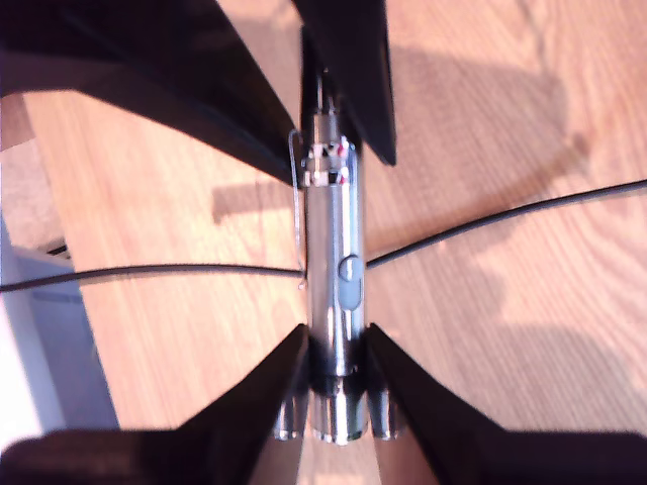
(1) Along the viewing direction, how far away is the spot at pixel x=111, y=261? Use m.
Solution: ~0.254 m
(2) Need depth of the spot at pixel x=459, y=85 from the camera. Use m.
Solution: ~0.254 m
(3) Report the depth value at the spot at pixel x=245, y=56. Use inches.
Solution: ~4.6 in
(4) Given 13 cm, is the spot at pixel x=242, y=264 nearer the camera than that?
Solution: No
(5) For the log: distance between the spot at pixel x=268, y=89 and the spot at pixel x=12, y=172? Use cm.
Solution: ~109.8 cm
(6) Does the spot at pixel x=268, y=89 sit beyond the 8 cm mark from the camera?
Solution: Yes
